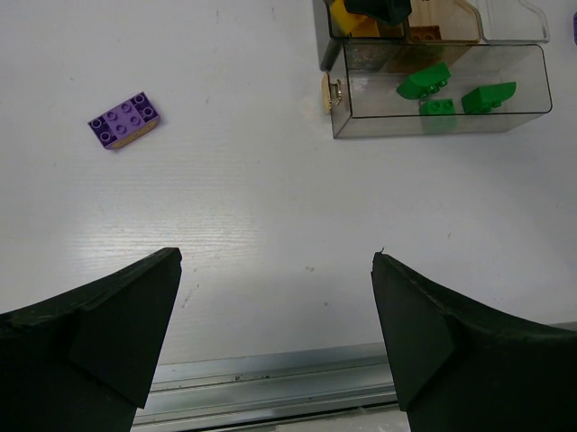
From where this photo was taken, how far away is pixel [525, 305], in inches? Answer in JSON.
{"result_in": 15.7}

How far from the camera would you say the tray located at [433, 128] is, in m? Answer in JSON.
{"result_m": 0.388}

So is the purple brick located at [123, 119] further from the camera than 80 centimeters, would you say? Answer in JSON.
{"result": false}

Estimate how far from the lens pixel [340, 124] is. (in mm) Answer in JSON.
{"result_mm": 368}

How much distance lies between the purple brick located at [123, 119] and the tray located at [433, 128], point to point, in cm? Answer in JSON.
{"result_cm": 32.5}

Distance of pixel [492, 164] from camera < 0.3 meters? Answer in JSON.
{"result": false}

